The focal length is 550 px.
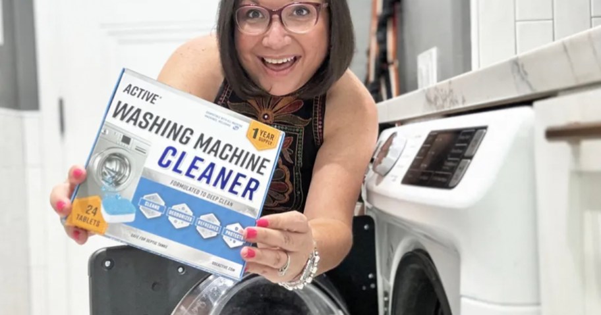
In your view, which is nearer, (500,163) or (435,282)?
(500,163)

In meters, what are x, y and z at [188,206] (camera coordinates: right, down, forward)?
(-0.13, 0.06, 0.62)

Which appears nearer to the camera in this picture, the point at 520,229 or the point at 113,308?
the point at 520,229

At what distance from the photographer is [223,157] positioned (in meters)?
0.63

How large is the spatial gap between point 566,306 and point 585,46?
207mm

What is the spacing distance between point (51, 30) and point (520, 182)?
172 centimetres

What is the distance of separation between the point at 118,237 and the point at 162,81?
351 mm

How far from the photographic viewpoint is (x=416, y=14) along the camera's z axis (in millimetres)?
1732

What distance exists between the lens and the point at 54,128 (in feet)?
5.95

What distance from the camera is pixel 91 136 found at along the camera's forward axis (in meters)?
1.86

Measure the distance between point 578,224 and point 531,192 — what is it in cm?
5

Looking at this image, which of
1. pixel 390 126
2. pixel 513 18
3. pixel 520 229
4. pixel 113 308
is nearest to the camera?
pixel 520 229

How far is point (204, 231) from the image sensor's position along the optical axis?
62cm

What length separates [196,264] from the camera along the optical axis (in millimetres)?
624

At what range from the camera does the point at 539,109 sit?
0.47m

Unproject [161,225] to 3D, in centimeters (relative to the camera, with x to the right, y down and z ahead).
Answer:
(-16, 8, 62)

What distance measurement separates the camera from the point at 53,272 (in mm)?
1821

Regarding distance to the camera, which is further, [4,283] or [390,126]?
[4,283]

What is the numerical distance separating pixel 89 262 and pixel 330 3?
1.72ft

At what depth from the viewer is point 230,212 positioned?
63 cm

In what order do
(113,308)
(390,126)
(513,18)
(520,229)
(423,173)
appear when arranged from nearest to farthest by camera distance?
(520,229), (423,173), (113,308), (390,126), (513,18)

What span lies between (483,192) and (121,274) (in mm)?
549

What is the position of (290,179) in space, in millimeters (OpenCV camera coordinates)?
(-18, 38, 949)
